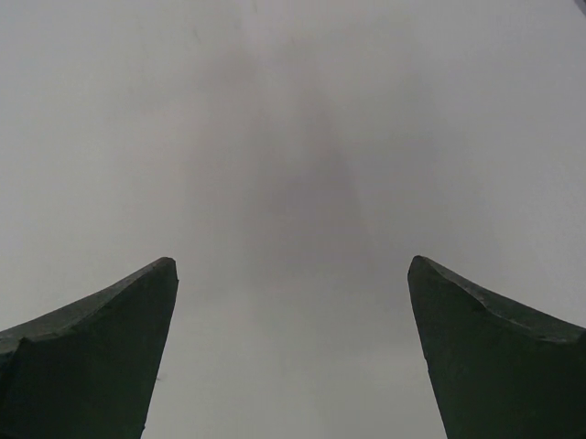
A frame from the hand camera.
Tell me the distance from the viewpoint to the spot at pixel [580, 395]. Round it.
6cm
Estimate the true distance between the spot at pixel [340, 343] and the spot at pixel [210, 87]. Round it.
19cm
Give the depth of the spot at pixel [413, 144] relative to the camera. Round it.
24cm
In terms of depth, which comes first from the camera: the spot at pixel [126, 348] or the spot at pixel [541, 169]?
the spot at pixel [126, 348]
